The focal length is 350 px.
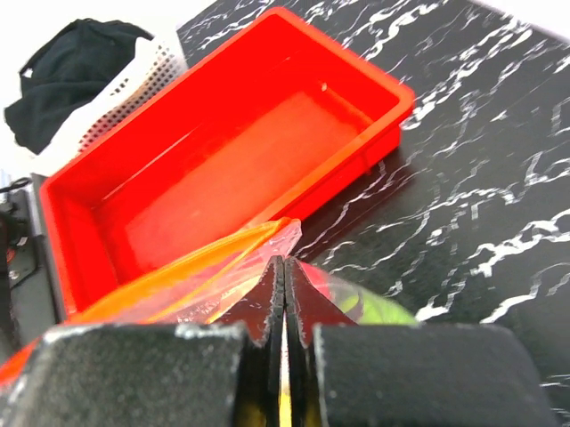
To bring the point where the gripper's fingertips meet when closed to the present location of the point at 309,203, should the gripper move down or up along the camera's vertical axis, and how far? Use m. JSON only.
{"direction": "up", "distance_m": 0.035}

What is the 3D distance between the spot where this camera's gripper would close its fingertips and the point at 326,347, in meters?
0.109

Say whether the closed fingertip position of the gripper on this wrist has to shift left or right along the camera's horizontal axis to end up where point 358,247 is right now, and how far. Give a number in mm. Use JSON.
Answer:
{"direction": "right", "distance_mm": 79}

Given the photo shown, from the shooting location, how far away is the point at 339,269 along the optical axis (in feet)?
1.252

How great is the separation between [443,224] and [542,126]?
6.21 inches

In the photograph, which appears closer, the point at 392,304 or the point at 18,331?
the point at 392,304

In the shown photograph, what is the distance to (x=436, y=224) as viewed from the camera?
369 millimetres

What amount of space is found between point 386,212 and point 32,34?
0.732 m

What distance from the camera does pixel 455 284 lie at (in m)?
0.337

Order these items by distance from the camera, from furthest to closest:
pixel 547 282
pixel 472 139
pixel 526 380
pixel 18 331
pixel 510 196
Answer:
pixel 18 331, pixel 472 139, pixel 510 196, pixel 547 282, pixel 526 380

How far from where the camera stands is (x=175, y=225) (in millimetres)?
481

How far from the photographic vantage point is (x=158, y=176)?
21.00 inches

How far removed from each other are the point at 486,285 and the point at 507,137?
0.569 feet

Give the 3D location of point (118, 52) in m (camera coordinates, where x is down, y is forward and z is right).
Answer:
(-0.260, 0.545, -0.268)

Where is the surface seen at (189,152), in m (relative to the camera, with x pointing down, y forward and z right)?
(-0.100, 0.536, -0.153)

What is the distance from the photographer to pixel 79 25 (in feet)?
1.757

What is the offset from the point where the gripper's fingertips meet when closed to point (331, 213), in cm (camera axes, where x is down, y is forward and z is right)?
(-2.4, 26.6, 5.3)

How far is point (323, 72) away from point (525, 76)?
246 mm

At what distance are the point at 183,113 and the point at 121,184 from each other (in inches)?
5.88

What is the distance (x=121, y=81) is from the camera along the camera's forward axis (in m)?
0.524

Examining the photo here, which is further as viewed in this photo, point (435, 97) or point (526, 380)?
point (435, 97)

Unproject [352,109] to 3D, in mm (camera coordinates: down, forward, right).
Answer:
(-144, 467, 85)

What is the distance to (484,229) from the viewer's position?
351 millimetres

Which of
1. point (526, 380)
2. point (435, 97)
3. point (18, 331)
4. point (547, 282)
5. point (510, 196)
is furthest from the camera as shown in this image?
point (18, 331)

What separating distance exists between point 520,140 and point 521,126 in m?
0.020

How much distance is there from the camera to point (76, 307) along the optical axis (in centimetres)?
37.6

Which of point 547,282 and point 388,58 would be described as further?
point 388,58
